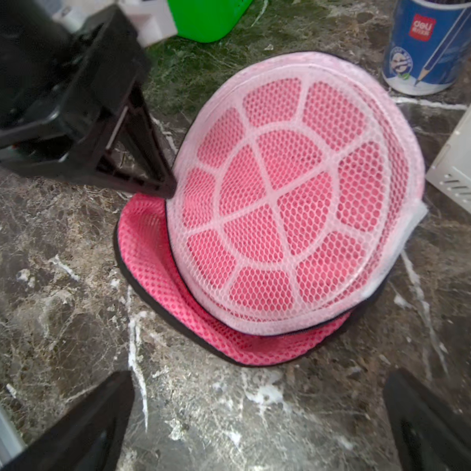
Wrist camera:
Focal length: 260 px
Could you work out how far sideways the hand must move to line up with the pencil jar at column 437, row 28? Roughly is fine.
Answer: Best guess: 13 centimeters to the right.
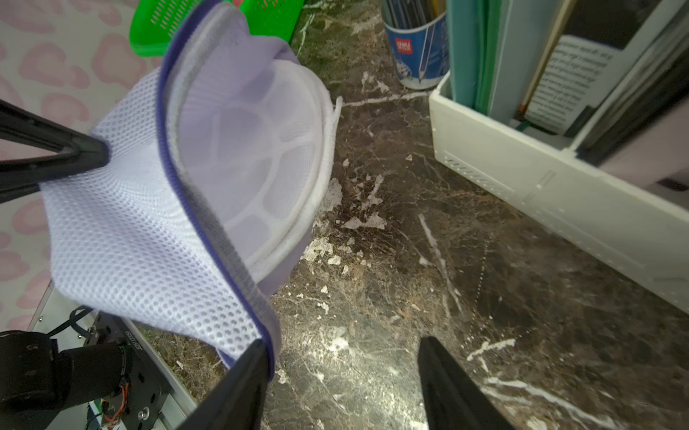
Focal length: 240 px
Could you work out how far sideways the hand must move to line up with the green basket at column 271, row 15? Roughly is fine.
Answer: Best guess: 9 centimeters to the left.
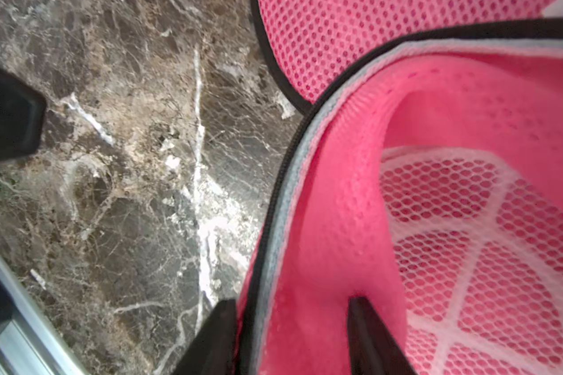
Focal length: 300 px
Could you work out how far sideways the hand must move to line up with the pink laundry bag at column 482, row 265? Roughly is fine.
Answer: Best guess: 8 centimeters to the right.
